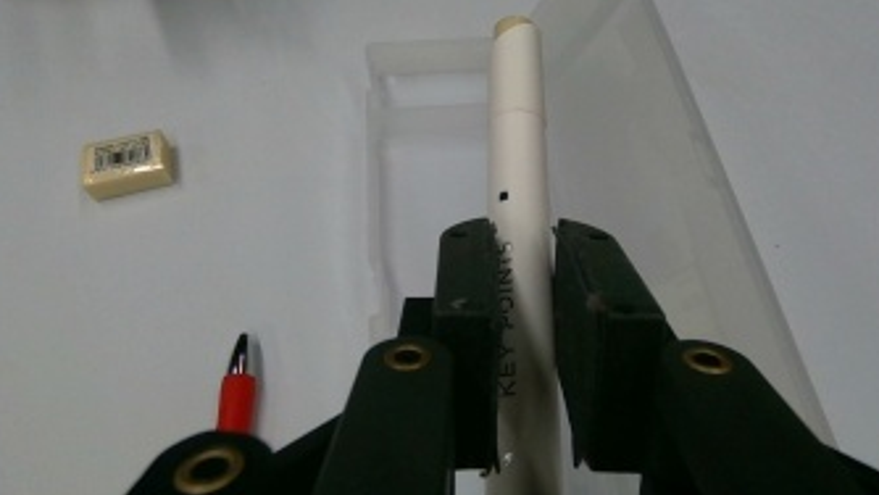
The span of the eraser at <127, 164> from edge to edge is 2.4cm.
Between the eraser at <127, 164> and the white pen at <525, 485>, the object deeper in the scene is the eraser.
